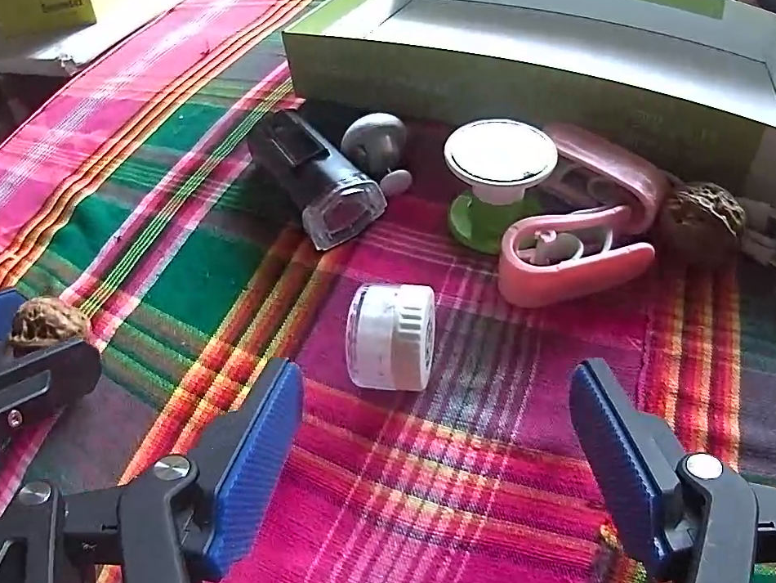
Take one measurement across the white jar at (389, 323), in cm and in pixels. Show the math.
True size: about 2.6 cm
Endpoints: (388, 391), (391, 284)
Size in pixels = sqrt((391 - 388)^2 + (391 - 284)^2) = 107 px
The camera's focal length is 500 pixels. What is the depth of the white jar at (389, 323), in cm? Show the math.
Depth = focal length * true size / size in pixels = 500 * 2.6 / 107 = 12.1 cm
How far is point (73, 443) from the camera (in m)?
0.118
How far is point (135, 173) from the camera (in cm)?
20.6
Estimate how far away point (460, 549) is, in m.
0.101
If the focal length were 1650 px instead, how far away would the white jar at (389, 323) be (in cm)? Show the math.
Depth = focal length * true size / size in pixels = 1650 * 2.6 / 107 = 40.1 cm
